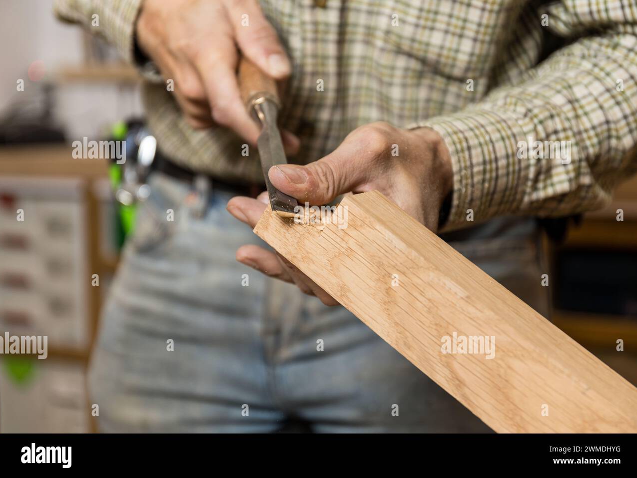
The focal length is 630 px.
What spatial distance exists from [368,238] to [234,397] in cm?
32

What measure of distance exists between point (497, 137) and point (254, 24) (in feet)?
0.66

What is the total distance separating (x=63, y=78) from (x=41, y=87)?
115 millimetres

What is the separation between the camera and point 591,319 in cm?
122

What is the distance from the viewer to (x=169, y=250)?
612 millimetres

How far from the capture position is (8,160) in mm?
1547

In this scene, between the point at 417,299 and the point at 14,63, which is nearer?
the point at 417,299

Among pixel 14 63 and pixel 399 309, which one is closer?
pixel 399 309

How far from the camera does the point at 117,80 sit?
74.4 inches

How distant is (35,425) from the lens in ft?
5.12

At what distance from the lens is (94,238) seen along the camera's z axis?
1483mm

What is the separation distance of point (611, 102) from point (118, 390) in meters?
0.51

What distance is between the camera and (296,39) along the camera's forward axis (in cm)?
53

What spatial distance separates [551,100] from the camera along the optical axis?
0.45 m

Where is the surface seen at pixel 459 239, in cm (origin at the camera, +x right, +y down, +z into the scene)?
(12, 0, 54)

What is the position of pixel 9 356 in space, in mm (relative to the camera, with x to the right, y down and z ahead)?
(-767, 291, 1567)

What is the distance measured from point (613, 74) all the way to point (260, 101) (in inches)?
10.2

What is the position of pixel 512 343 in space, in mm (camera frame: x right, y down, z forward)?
(88, 47, 285)

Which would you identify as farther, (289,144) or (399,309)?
(289,144)

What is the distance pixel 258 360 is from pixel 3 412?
4.34 ft

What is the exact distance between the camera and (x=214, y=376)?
59 cm
